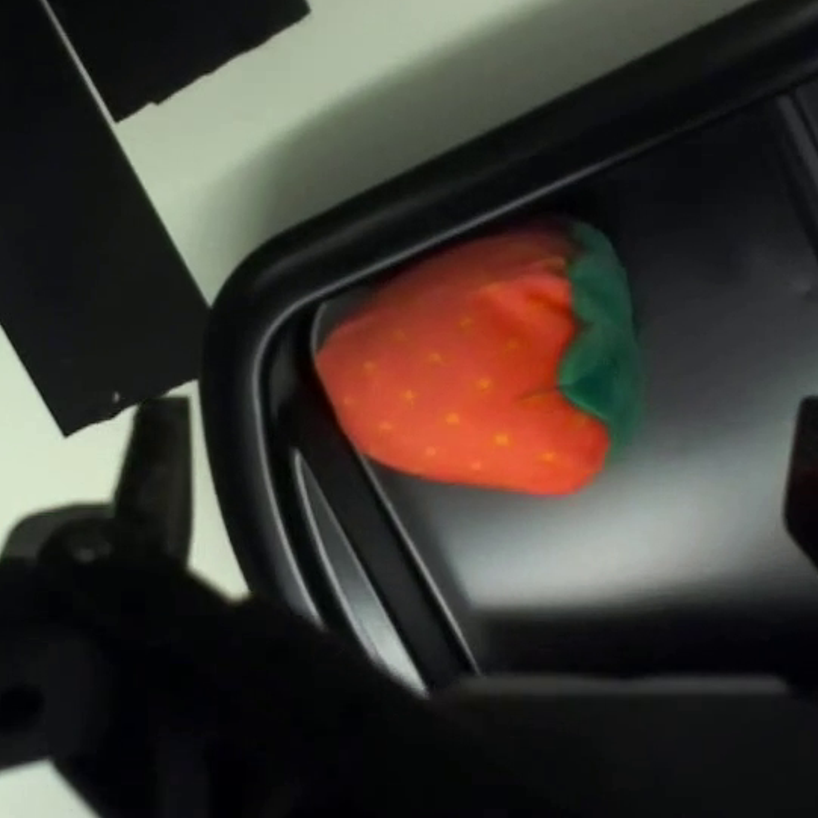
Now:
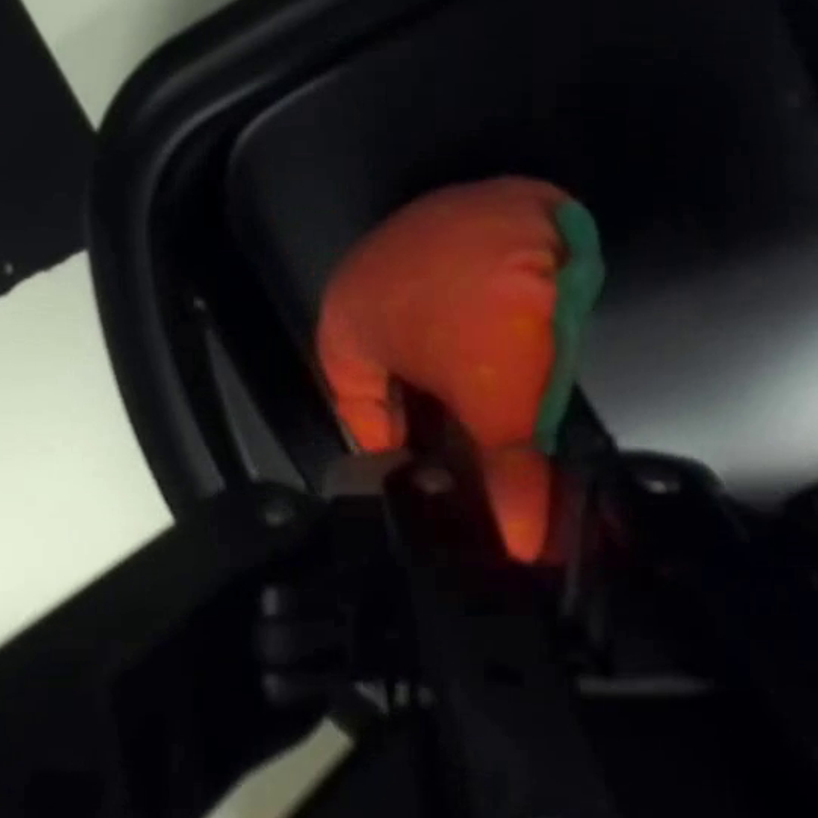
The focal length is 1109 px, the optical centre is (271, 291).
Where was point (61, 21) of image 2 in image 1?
[173, 193]
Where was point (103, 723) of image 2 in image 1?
on the gripper
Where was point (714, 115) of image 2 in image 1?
[733, 294]
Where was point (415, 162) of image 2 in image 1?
hidden
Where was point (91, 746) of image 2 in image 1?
on the gripper
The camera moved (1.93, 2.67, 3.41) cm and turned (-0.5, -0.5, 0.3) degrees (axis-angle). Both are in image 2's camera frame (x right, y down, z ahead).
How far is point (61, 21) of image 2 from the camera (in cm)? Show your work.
In image 1: (173, 193)
Lens distortion: small
Corrected for the turn = (173, 193) rotated by (0.5, 0.5, -0.3) degrees = (182, 184)
Shift in y = 184 - 21 = 163 px
Pixels from centre = 184 - 291 = -107 px
Depth = (focal length * move down - pixels from centre * move ahead) / shift = (1109 * 2.67 - (-107) * 3.41) / 163 = (2961.03 - (-364.87)) / 163 = 3325.9 / 163 = 20.4 cm
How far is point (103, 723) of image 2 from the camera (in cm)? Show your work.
In image 1: it moves with the camera, so can't triangulate
Depth ≈ 9.1 cm
